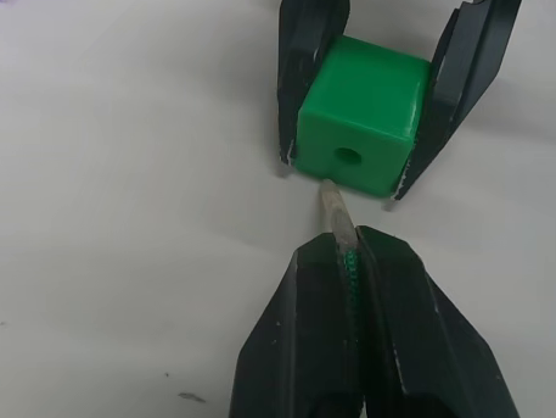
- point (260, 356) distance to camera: 6.6 centimetres
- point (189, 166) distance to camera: 14.1 centimetres
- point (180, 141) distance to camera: 14.5 centimetres
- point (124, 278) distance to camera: 12.2 centimetres
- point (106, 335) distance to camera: 11.5 centimetres
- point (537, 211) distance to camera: 14.2 centimetres
